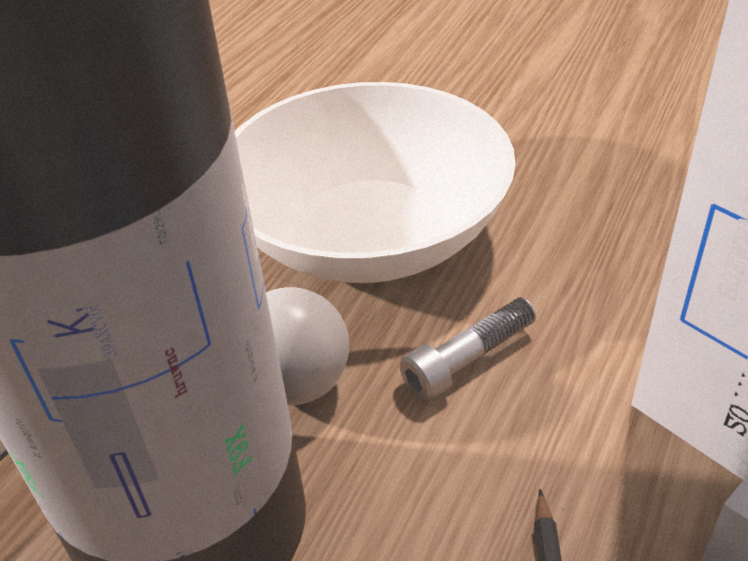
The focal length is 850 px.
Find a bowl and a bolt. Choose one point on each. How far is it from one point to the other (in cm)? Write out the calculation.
Bowl: at (371, 179), depth ≈ 41.0 cm
Bolt: at (462, 350), depth ≈ 31.4 cm
Difference in the image plane ≈ 8.2 cm
Depth difference = 41.0 - 31.4 = 9.6 cm
Straight-line distance = sqrt(difference in the image plane^2 + depth difference^2) = sqrt(8.2^2 + 9.6^2) = 12.6 cm
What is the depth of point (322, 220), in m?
0.391
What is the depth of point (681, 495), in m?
0.281
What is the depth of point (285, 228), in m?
0.383
